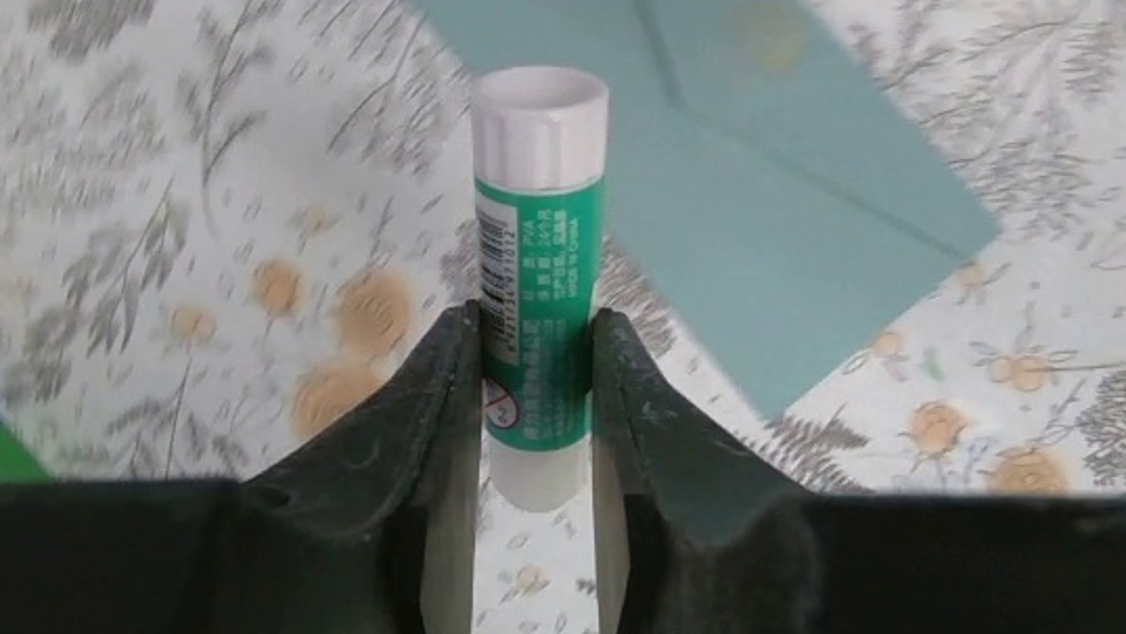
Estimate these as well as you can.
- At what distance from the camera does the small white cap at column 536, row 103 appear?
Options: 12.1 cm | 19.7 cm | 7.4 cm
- 12.1 cm
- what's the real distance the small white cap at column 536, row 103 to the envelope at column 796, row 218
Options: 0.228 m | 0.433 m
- 0.228 m
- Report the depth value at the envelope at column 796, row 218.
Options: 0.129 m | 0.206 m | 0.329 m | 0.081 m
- 0.329 m
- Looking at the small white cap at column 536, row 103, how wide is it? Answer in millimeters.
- 18 mm
